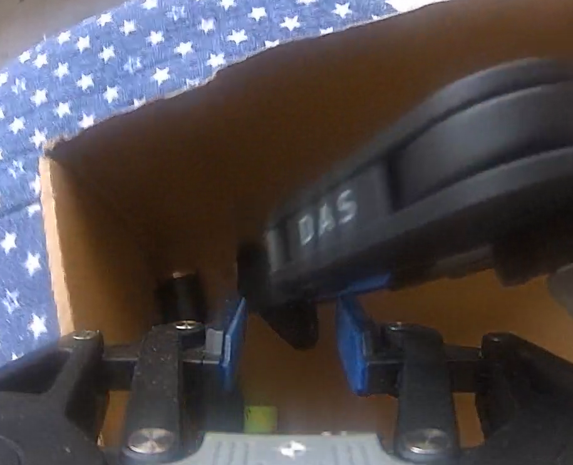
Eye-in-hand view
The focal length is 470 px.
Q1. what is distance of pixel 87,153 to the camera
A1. around 17.1 cm

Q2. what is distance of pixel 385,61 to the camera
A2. around 18.1 cm

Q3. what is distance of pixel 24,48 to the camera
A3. around 108.6 cm

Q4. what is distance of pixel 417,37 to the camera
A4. around 17.5 cm

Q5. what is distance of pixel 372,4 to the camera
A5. around 32.0 cm

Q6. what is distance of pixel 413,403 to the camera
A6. around 7.3 cm

